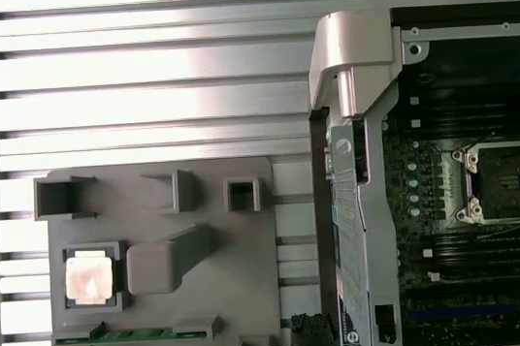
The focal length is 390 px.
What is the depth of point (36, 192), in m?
0.330
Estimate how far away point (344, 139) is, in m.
0.219
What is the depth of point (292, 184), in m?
0.374
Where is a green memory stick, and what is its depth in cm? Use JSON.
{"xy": [139, 334], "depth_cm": 35.2}
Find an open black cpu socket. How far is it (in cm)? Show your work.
Pixel: (511, 184)
Opposite edges: (508, 147), (512, 216)
Size in pixels = √((512 - 508)² + (216 - 147)²) = 69 px
Actual size ≈ 6.3 cm
Distance from the camera = focal length · actual size / size in pixels = 390 · 6.3 / 69 = 35.6 cm
